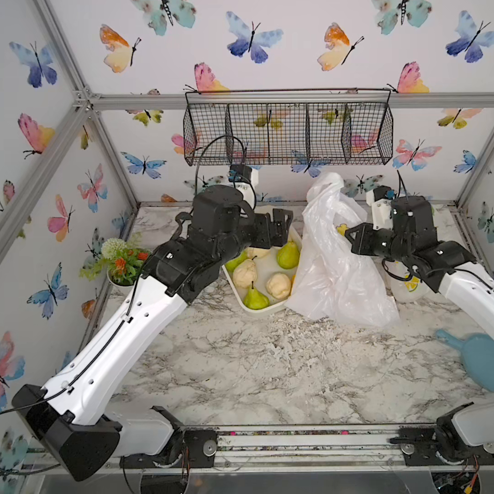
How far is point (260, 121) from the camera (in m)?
0.982
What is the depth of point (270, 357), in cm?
88.8
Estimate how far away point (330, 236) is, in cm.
77.2
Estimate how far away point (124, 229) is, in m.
1.225
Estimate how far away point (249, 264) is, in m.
0.993
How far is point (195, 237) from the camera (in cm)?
50.1
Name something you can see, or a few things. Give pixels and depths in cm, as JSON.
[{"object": "aluminium front rail", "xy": [276, 447], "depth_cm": 76.6}]
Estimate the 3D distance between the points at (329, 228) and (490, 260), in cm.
68.2
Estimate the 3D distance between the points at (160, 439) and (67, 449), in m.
0.282
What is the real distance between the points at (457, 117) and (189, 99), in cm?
77.6
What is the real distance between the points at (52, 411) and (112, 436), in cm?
9.0
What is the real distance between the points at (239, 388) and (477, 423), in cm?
50.7
